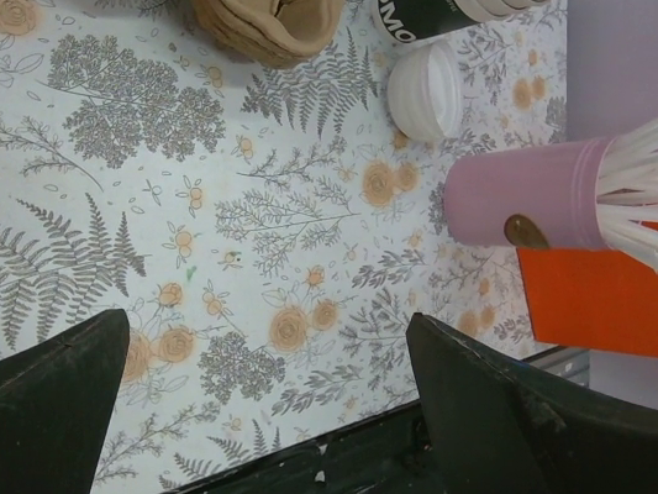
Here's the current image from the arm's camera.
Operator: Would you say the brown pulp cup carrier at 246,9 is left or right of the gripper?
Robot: From what I can see, left.
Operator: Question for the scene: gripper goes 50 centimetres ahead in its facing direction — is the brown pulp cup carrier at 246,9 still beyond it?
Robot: No.
